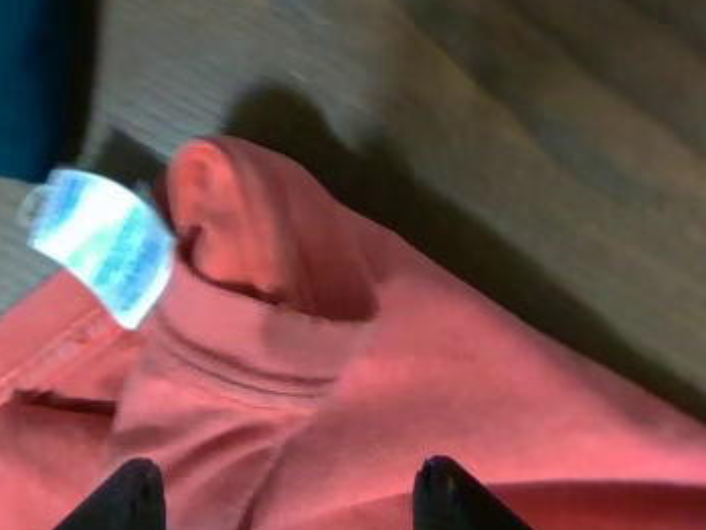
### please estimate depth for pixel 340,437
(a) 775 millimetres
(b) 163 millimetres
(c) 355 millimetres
b

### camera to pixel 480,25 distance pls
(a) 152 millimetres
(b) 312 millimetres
a

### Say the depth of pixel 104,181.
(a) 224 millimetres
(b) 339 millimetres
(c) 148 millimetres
c

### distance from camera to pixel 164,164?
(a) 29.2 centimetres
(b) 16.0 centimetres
b

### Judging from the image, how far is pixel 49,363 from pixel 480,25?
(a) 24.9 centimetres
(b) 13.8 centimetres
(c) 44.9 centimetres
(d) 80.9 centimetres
b

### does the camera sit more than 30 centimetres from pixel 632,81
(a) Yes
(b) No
b

